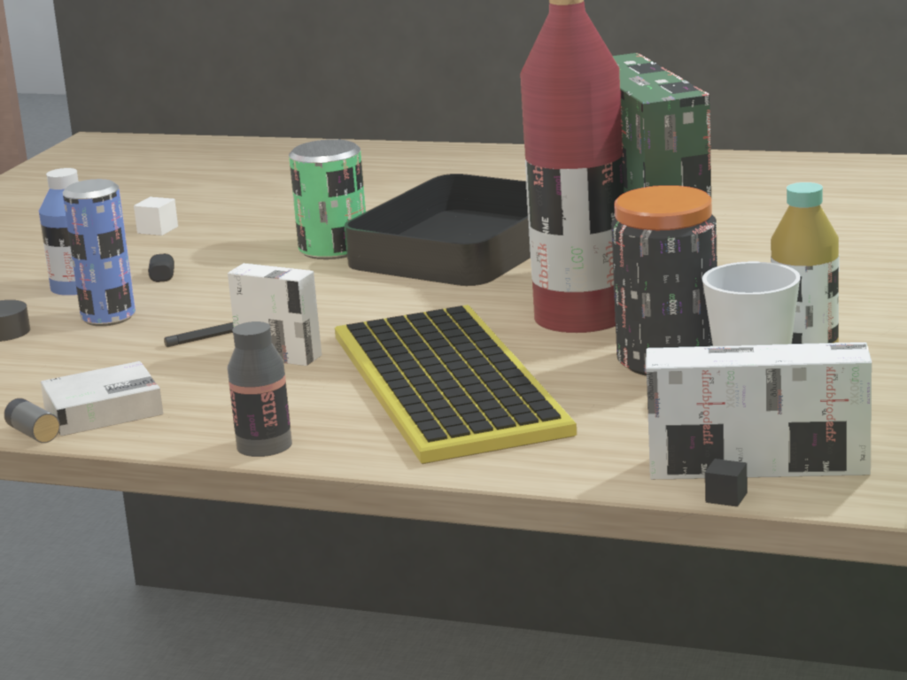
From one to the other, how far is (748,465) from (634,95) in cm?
40.7

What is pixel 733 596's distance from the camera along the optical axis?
2534mm

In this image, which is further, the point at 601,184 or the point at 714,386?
the point at 601,184

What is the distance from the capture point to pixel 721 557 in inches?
99.17

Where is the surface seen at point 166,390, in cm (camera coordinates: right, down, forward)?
(-25.2, 4.5, 173.4)

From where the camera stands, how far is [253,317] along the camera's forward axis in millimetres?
1774

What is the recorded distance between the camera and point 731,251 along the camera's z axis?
1.979 m

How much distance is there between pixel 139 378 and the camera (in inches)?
66.80

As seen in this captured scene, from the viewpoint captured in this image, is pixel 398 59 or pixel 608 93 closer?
pixel 608 93

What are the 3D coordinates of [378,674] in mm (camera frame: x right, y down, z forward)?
(-97, 435, 2574)

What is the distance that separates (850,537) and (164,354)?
695 millimetres

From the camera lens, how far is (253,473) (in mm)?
1564

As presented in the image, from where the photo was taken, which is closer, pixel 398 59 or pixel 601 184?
pixel 601 184

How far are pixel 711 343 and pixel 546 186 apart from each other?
208 mm

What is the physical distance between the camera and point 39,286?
202.5cm

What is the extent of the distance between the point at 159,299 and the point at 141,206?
0.743ft

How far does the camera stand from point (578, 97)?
1719 mm
